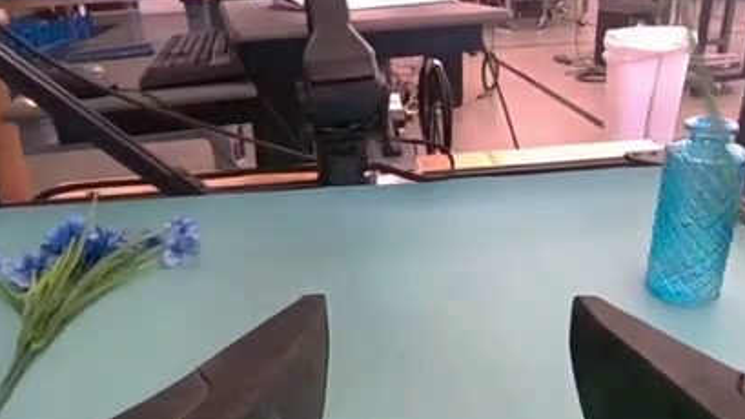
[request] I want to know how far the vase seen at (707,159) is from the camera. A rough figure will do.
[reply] Roughly 40cm.
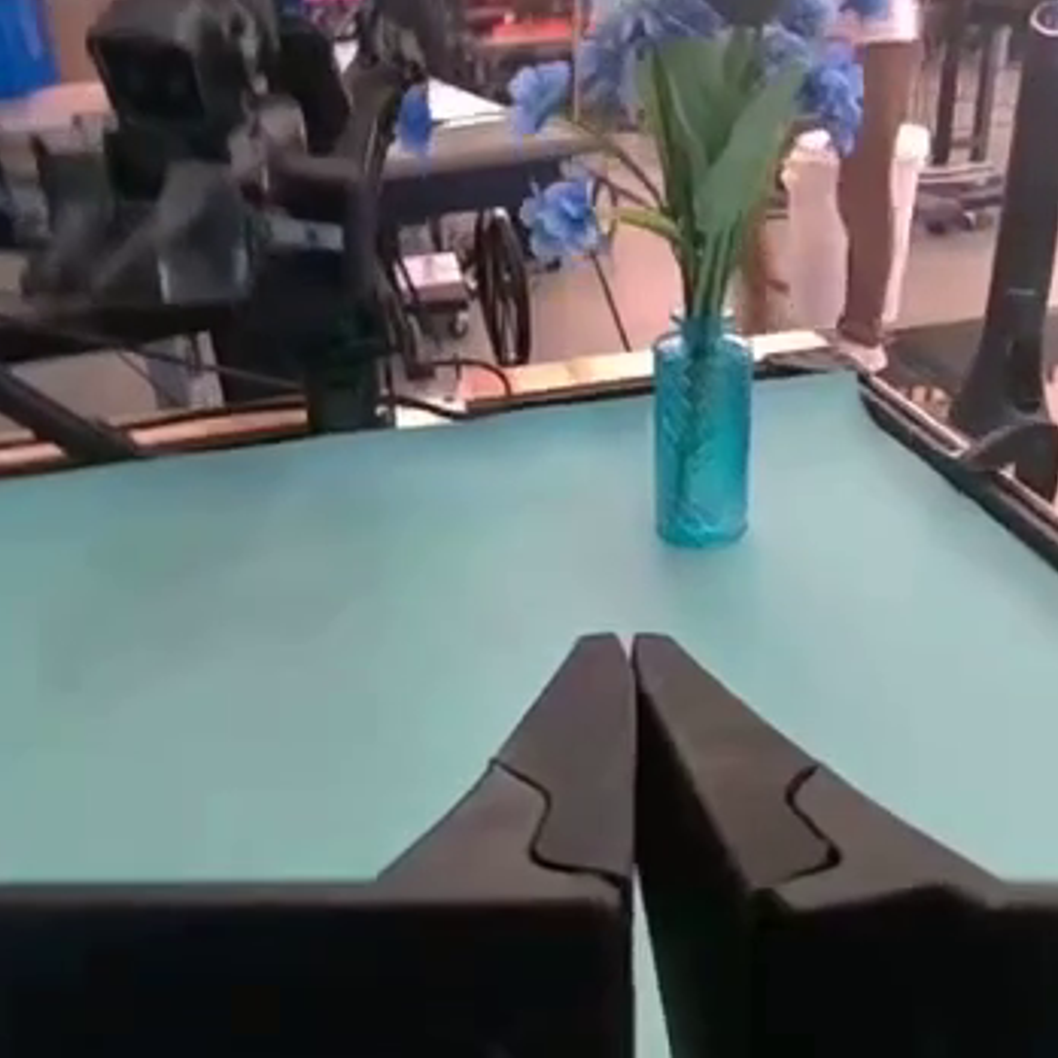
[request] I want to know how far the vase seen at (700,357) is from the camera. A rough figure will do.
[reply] Roughly 51cm.
